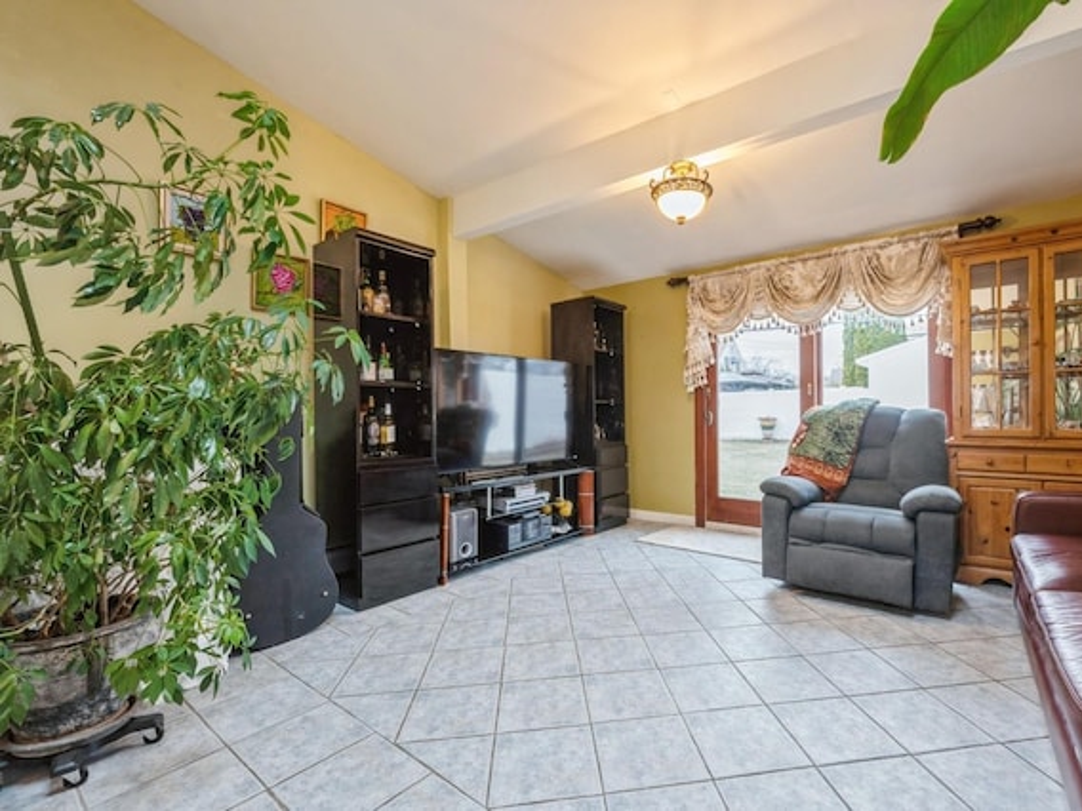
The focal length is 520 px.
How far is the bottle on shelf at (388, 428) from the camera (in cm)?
320.7
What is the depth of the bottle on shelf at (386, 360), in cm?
312.5
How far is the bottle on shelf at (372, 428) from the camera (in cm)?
311.3
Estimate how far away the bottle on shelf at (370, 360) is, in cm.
301.3
